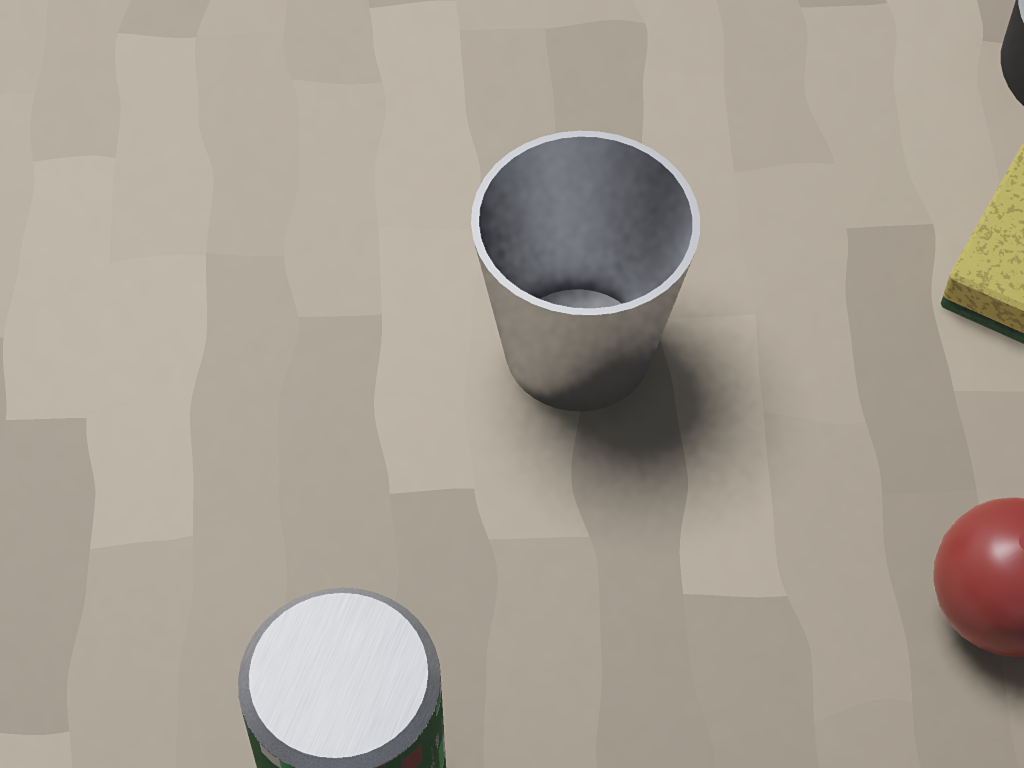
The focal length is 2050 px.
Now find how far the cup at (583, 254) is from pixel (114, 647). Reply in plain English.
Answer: 25.4 cm or so.
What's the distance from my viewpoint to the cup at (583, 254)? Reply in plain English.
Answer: Somewhere near 87.4 cm.
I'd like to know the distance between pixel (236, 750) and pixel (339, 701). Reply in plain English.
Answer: I'd say 13.5 cm.
